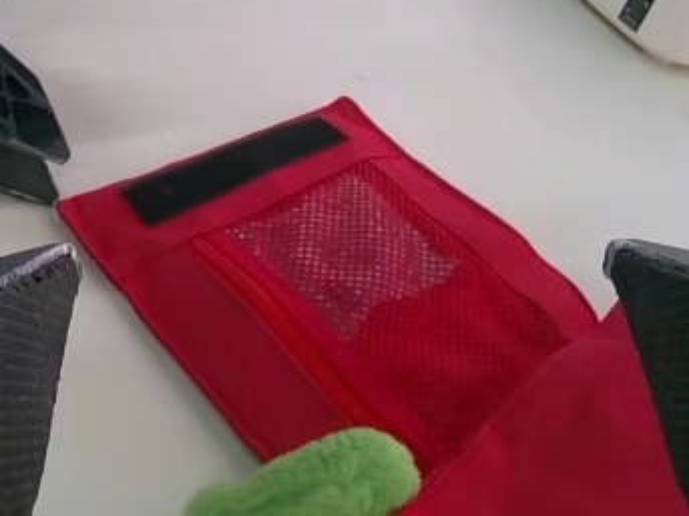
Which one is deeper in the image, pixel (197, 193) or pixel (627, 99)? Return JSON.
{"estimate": "pixel (627, 99)"}
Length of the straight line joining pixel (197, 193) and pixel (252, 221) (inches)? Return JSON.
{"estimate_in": 1.1}
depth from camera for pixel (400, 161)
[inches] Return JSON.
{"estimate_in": 15.8}
